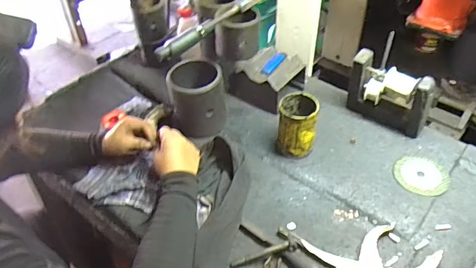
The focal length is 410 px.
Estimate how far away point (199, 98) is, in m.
0.818
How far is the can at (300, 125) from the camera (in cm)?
82.0
